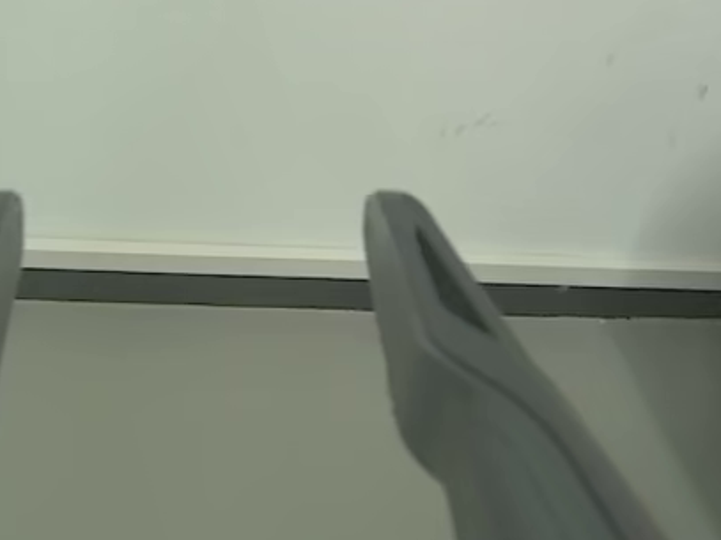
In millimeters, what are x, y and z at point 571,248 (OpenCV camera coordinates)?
(192, -22, 832)

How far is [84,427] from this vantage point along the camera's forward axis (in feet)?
2.188

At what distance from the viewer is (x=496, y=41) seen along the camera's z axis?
67.7 cm

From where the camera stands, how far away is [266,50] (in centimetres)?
64.0

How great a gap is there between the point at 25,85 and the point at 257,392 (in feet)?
1.057

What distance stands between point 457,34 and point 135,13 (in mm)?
248

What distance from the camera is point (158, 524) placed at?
625 millimetres

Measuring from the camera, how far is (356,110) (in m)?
0.690

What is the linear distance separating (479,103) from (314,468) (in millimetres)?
322

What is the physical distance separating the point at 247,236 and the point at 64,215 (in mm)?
161

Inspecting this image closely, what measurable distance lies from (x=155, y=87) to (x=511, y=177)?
12.52 inches

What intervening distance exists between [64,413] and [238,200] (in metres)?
0.229

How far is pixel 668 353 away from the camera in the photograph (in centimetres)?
87.6

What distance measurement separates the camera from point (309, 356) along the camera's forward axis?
77.9cm

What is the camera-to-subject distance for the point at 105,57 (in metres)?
0.615

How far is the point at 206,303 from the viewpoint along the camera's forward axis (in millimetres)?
791

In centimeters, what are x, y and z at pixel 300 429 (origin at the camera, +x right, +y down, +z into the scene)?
(-4.9, 13.1, 72.0)

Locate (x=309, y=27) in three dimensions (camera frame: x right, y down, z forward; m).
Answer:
(-0.036, -0.184, 0.635)
